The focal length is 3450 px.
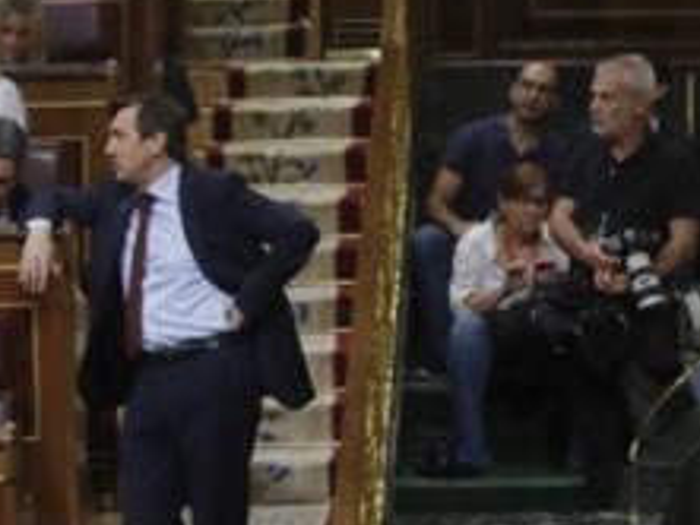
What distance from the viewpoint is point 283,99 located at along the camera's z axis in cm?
940

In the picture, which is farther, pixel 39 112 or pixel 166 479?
pixel 39 112

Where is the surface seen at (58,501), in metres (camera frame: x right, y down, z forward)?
(-0.56, 0.46, 6.69)

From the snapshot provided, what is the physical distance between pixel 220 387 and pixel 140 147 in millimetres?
480

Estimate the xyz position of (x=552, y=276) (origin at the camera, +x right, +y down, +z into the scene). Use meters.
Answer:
(0.46, 0.03, 7.86)

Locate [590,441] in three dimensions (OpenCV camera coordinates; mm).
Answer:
(555, 413, 7949)

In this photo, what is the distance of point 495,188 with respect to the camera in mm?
8402

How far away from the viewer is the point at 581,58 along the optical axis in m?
10.0

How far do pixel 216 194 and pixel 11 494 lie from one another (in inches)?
32.4

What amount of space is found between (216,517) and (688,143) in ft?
6.99

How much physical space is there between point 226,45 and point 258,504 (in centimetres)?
273

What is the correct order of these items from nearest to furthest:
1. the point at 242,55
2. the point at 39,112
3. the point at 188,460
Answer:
the point at 188,460 → the point at 39,112 → the point at 242,55

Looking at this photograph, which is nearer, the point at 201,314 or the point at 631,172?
the point at 201,314

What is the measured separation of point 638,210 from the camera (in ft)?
26.5

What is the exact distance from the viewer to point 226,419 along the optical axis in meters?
6.55

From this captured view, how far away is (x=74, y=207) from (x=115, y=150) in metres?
0.21

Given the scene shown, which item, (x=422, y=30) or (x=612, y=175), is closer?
(x=612, y=175)

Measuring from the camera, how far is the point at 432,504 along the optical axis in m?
7.92

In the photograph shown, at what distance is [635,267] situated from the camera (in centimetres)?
780

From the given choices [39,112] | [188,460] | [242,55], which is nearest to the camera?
[188,460]

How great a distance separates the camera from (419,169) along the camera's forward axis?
9.73 metres

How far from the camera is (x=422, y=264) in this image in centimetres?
838

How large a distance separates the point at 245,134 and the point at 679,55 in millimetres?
1524
